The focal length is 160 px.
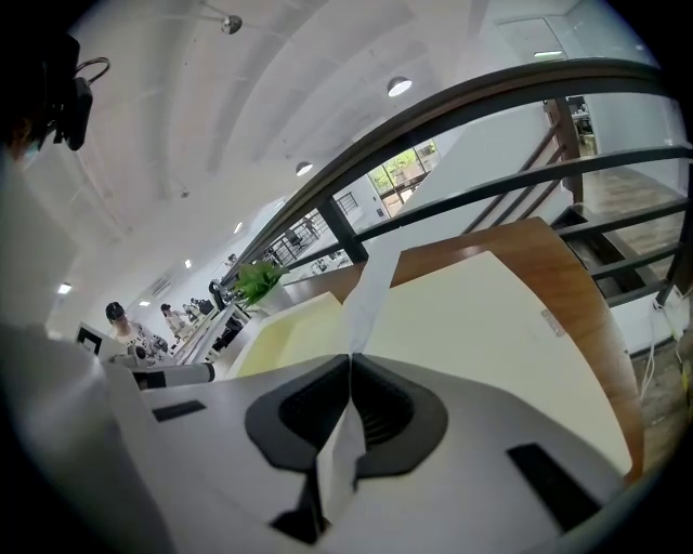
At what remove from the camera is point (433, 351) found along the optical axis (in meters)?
0.167

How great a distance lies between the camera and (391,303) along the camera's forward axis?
0.274 meters

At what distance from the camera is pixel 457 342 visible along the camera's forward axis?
0.517 feet

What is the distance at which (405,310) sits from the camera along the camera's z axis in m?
0.244

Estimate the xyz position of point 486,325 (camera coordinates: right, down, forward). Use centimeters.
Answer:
(15.4, 5.7, 14.9)

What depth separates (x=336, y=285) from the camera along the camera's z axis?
0.465 meters

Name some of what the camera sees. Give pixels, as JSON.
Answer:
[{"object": "sheet", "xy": [369, 303]}]

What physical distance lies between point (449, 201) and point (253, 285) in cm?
56.3

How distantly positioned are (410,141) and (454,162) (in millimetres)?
1465

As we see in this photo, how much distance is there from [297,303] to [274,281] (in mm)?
102

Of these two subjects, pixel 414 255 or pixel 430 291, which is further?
pixel 414 255

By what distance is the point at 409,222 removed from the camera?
42.8cm

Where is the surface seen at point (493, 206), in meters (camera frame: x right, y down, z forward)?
(1.412, -0.682, 1.241)

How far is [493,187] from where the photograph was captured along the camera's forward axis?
270 millimetres

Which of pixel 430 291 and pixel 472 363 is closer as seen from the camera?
pixel 472 363

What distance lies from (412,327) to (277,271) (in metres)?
0.419

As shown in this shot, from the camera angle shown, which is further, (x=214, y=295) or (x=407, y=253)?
(x=214, y=295)

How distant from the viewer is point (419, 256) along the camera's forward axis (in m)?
0.341
